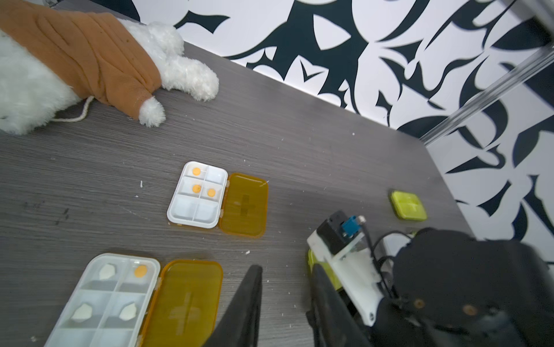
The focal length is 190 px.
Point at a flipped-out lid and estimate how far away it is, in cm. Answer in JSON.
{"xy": [243, 217], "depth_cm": 30.9}
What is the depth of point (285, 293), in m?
0.278
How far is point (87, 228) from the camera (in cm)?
22.5
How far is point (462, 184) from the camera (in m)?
0.693
